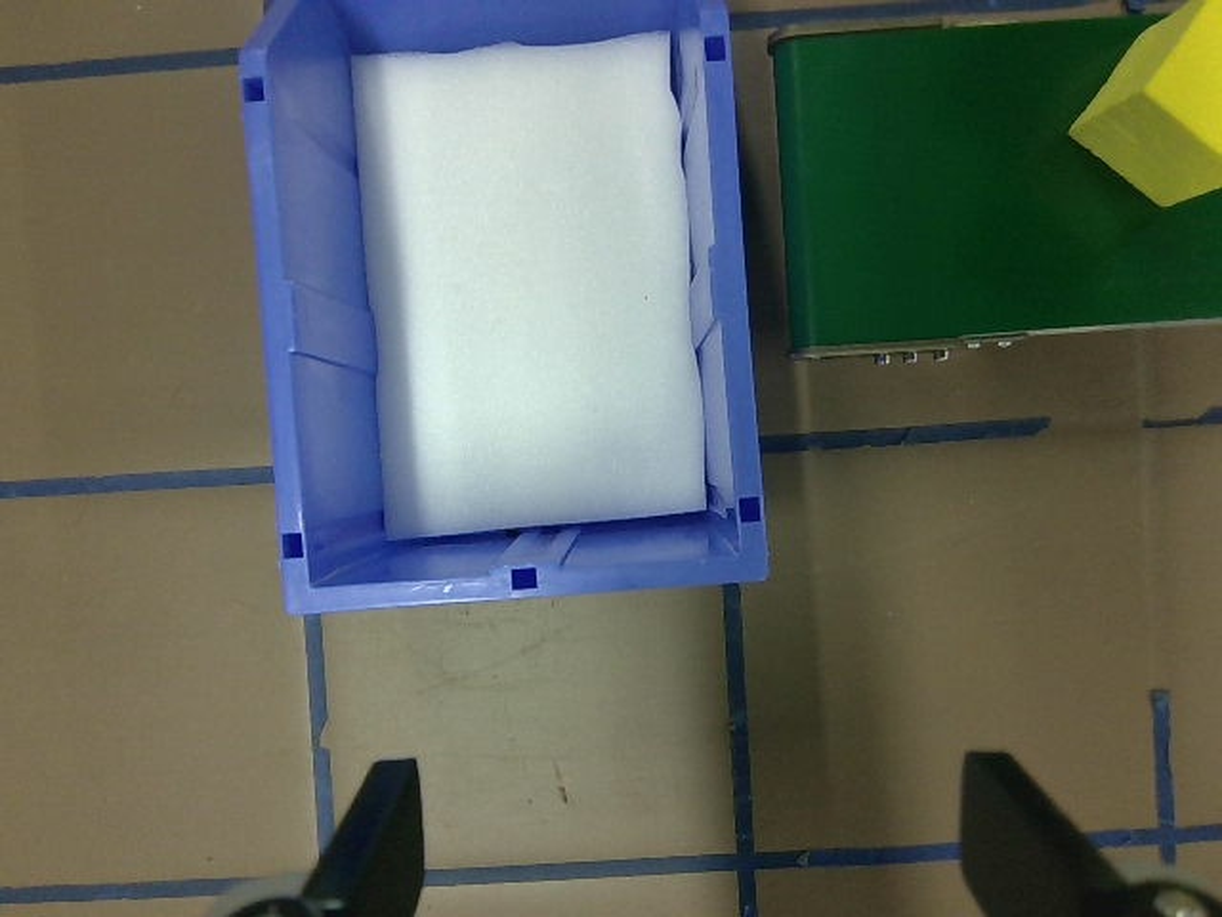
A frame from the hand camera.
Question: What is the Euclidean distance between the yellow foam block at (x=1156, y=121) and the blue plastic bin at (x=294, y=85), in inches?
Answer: 14.7 inches

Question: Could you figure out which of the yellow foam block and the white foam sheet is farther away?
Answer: the white foam sheet

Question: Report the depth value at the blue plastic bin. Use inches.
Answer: 15.3 inches

